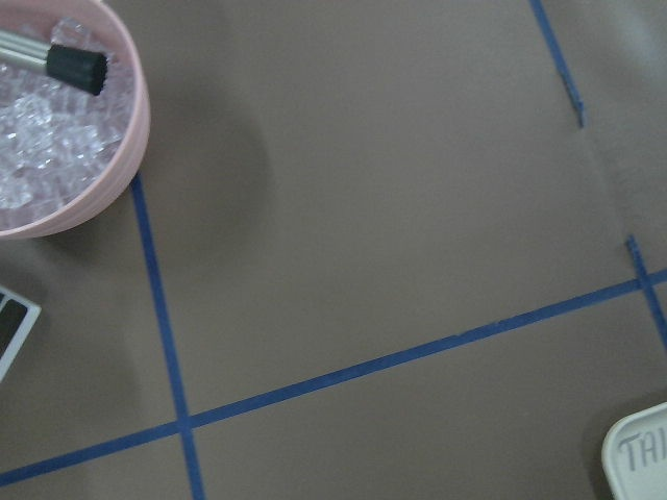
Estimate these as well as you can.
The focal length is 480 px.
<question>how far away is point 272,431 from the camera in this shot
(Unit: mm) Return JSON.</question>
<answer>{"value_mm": 390}</answer>
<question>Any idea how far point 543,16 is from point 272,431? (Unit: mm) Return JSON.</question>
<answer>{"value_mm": 450}</answer>
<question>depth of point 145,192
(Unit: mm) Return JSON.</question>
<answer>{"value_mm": 428}</answer>
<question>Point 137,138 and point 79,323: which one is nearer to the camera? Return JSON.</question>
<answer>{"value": "point 137,138"}</answer>
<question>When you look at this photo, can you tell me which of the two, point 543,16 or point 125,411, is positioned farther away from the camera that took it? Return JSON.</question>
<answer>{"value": "point 543,16"}</answer>
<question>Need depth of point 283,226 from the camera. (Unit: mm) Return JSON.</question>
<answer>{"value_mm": 422}</answer>
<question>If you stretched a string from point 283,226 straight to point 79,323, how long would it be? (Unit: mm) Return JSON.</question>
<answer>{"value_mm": 189}</answer>
